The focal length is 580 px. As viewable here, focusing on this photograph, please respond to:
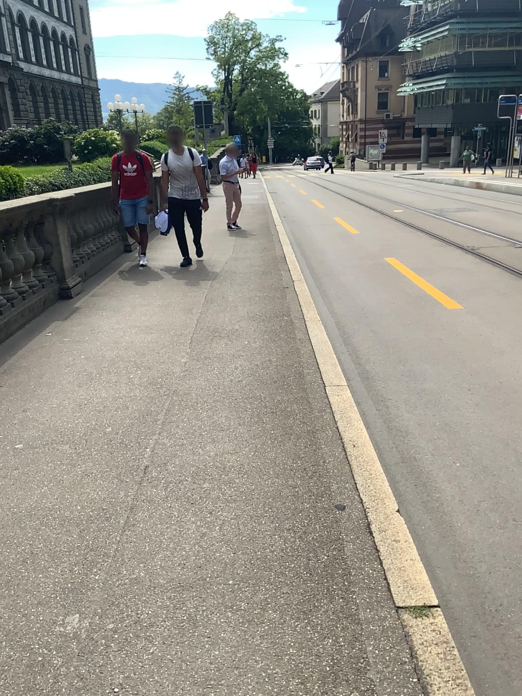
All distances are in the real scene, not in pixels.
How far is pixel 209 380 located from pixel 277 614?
2.09 m

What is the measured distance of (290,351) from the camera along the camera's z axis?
4477mm

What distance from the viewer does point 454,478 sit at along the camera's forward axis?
2820 mm

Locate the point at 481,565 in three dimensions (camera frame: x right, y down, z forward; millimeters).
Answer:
(855, 869, 2232)

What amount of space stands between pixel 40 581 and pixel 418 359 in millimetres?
3167

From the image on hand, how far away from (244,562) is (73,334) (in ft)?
10.4

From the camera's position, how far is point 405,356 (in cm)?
448

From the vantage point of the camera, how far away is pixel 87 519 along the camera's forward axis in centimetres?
239

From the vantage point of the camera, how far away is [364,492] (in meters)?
2.57

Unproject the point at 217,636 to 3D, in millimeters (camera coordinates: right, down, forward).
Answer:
(-133, 928, 1813)

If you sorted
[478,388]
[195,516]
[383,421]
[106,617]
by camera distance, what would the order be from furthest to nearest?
[478,388]
[383,421]
[195,516]
[106,617]

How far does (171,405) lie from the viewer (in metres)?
3.48

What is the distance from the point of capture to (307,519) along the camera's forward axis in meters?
2.39

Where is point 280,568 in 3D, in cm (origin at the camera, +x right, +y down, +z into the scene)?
(7, 83, 211)

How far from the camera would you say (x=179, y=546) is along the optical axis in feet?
7.32

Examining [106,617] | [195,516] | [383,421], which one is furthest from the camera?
[383,421]

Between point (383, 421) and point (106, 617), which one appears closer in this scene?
point (106, 617)

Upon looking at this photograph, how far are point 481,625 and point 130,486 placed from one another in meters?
1.53

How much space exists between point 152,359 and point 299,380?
112cm

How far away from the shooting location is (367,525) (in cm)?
235

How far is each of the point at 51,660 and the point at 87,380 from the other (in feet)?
7.50
